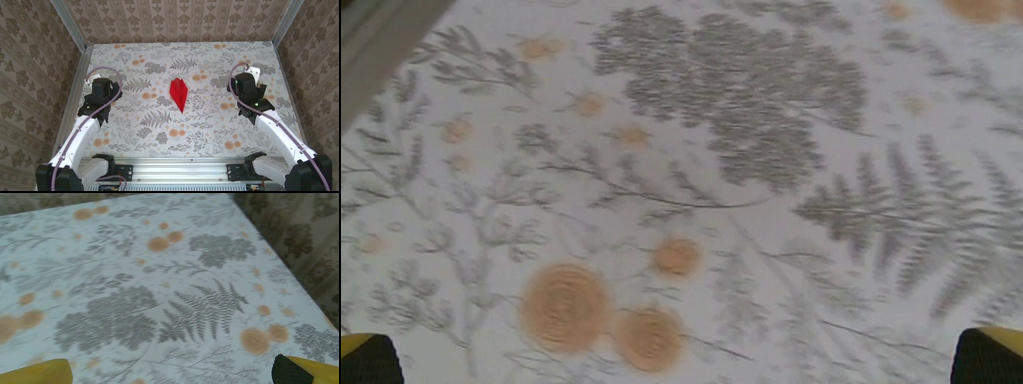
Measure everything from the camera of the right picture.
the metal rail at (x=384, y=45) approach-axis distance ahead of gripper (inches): 9.4
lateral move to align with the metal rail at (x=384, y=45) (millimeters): left by 160
